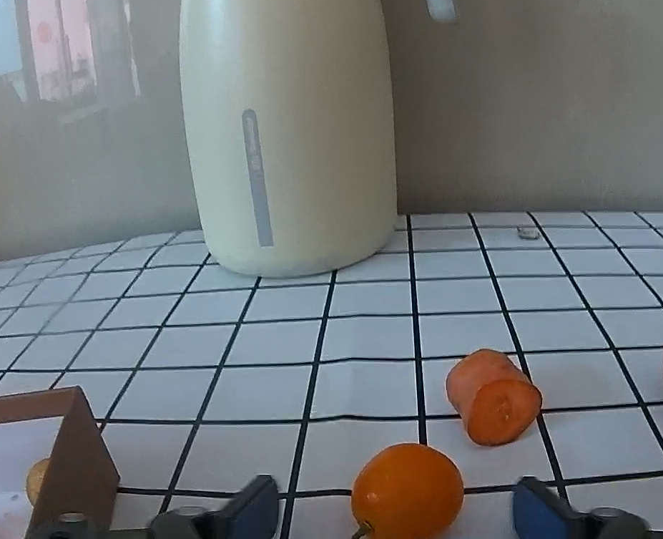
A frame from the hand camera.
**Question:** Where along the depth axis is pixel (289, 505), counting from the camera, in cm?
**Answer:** About 17.5 cm.

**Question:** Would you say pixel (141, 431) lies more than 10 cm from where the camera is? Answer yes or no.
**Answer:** Yes.

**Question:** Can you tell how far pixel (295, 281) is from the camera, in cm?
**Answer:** About 33.4 cm.

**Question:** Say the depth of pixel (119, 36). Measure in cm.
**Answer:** About 40.1 cm.

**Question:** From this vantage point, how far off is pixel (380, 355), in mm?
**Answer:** About 252 mm.

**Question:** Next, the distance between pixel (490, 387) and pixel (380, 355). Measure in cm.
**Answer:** About 7.6 cm.

